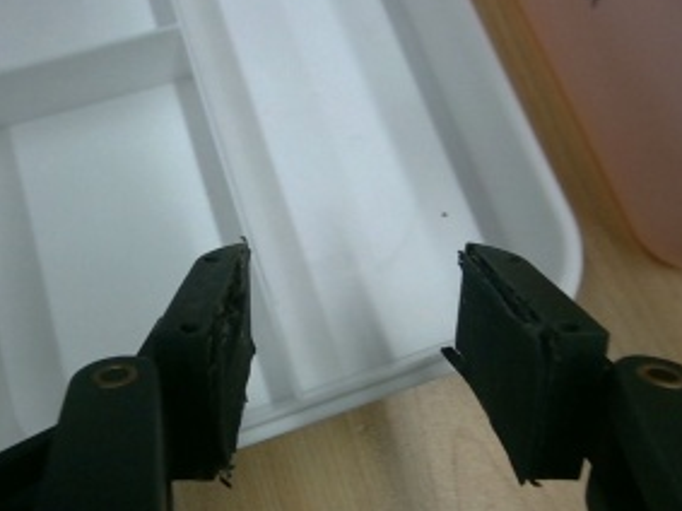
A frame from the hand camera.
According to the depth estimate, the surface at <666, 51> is 13.2 cm from the camera.
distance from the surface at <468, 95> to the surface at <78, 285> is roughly 13.8 cm
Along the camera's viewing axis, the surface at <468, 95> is 17.7 cm out.
